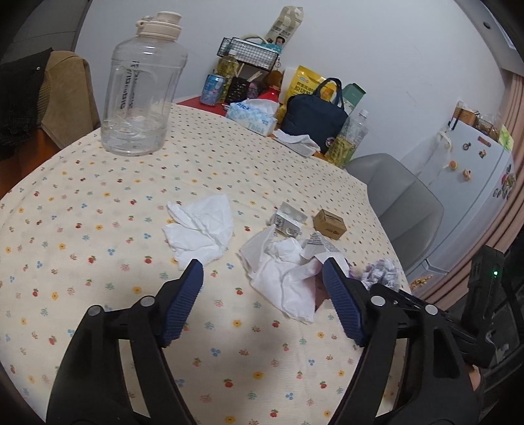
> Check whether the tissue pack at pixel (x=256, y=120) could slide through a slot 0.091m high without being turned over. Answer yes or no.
Yes.
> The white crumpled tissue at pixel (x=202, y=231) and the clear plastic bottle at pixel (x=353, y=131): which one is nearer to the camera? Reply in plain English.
In this photo, of the white crumpled tissue at pixel (x=202, y=231) and the clear plastic bottle at pixel (x=353, y=131), the one closer to the camera is the white crumpled tissue.
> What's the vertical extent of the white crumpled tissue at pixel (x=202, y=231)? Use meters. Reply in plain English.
In this pose, the height of the white crumpled tissue at pixel (x=202, y=231) is 0.020m.
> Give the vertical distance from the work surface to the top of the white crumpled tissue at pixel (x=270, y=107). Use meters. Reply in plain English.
The top of the white crumpled tissue at pixel (x=270, y=107) is 0.095m above the work surface.
